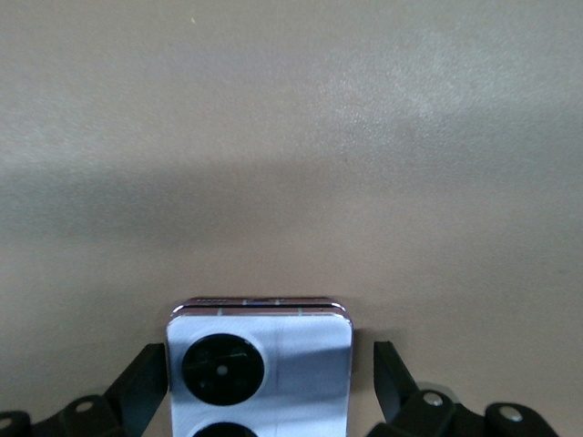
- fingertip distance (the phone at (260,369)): 1 in
